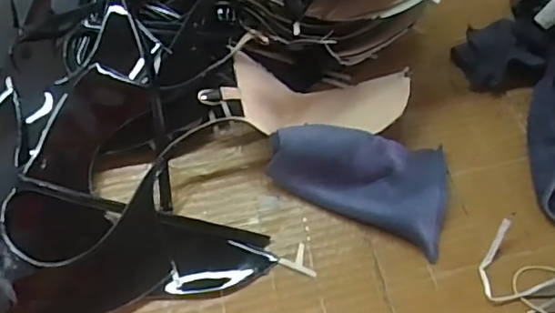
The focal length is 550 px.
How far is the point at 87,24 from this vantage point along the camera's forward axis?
1.554ft

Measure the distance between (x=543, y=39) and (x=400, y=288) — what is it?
269 millimetres

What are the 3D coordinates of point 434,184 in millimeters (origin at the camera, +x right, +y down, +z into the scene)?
(125, 22, 436)

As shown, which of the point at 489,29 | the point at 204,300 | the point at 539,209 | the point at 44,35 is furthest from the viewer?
the point at 489,29

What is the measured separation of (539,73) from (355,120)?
0.18 metres

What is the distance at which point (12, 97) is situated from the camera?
461mm

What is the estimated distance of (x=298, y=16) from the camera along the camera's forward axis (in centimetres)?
43.5

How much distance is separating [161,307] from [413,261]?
189 mm

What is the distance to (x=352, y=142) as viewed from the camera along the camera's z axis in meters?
0.43

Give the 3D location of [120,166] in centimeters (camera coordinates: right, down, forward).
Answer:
(-12.8, 0.8, 44.9)

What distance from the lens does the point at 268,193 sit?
0.45m

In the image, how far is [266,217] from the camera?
433 mm

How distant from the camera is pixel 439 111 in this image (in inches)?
19.16

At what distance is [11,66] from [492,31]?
446 mm

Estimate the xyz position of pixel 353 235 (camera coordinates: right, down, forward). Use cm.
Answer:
(5.9, 6.1, 42.6)

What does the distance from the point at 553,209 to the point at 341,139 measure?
18.2cm

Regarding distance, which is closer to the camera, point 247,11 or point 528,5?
point 247,11

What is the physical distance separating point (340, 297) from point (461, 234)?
0.357 ft

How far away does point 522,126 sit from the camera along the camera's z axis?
473mm

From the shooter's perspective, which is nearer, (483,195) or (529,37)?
(483,195)

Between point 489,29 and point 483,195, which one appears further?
point 489,29

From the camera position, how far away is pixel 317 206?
0.44 m

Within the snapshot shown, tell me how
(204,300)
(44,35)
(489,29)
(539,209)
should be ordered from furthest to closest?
(489,29) > (44,35) > (539,209) > (204,300)
